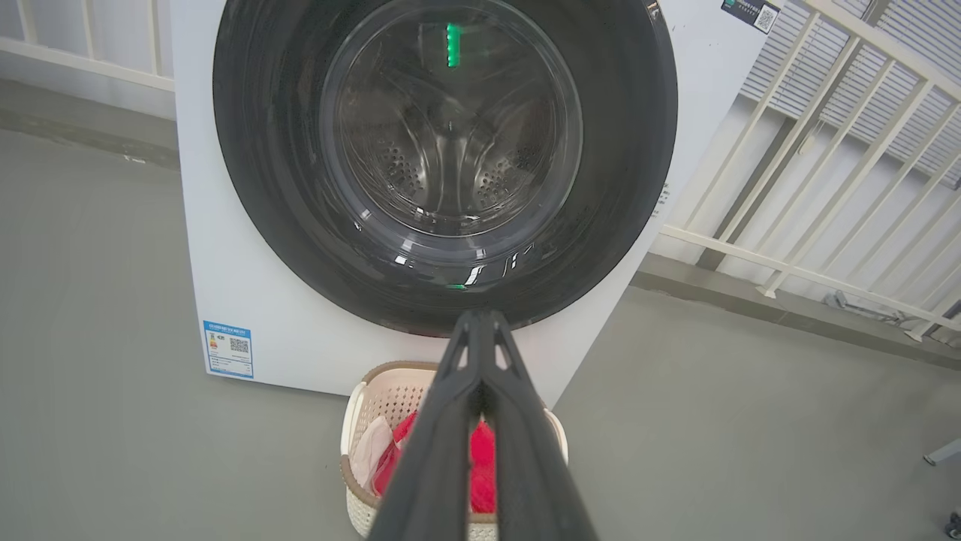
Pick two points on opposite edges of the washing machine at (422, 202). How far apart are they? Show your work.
Actual span ≈ 60.4 cm
Opposite edges: (185, 202), (672, 202)
Span in the image = 672 - 185 = 487 px
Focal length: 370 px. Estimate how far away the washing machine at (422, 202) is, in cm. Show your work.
Distance = focal length × actual span / span in the image = 370 × 60.4 / 487 = 45.9 cm
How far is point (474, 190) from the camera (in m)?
0.484
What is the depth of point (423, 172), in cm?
47.7
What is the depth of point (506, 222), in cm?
49.9
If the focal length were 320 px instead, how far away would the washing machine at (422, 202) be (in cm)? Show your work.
Distance = focal length × actual span / span in the image = 320 × 60.4 / 487 = 39.7 cm
